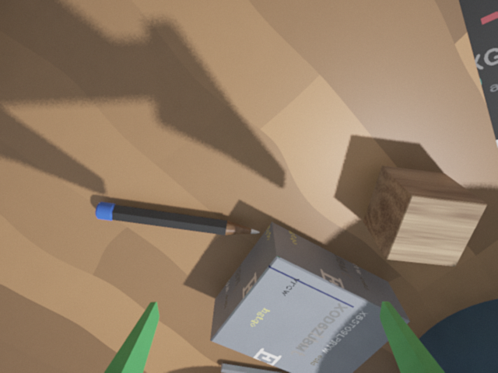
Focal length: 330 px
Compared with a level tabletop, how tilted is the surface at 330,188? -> ~0 deg.
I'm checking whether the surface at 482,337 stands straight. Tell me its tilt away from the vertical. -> ~14 deg.
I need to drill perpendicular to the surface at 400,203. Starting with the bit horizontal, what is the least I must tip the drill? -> ~0 deg.
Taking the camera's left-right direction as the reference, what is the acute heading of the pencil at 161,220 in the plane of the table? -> ~10 deg.
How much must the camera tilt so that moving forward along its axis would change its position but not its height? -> ~64 deg.
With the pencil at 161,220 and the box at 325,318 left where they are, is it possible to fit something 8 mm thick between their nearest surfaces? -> No.
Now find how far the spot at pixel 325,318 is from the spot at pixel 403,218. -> ~70 mm.
